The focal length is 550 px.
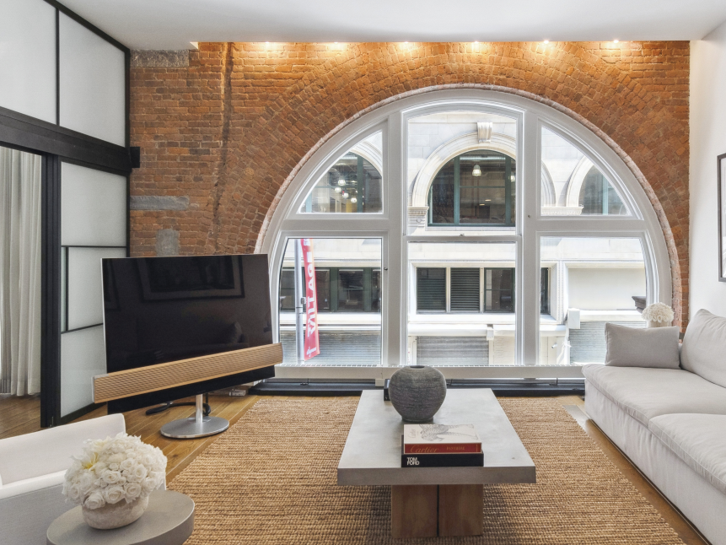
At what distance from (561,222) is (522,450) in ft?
9.57

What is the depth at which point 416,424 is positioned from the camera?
8.66ft

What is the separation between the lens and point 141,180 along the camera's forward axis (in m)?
4.98

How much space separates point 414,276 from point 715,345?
98.2 inches

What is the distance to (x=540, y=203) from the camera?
15.9 feet

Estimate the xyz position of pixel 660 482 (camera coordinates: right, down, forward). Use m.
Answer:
(1.52, 1.06, 2.66)

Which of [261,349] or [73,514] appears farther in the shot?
[261,349]

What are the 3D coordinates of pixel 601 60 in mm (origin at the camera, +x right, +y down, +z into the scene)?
(2066, -1827, 4583)

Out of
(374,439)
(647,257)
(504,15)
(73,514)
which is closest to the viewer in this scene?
(73,514)

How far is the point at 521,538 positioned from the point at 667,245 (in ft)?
11.1

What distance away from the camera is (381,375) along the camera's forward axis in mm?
4927

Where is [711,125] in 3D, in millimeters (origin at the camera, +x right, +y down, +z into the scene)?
(2770, -1169, 4130)

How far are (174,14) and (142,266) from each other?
1.86 metres

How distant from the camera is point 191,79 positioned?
193 inches

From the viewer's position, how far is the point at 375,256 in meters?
5.04

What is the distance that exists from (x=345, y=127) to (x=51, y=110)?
2.18 meters

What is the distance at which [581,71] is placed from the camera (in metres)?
4.60

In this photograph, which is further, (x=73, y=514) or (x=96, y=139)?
(x=96, y=139)

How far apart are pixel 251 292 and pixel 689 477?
306cm

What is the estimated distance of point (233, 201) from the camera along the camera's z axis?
16.1ft

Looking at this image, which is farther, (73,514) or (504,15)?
(504,15)

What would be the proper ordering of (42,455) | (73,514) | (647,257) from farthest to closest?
(647,257) → (42,455) → (73,514)

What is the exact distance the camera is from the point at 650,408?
2804mm
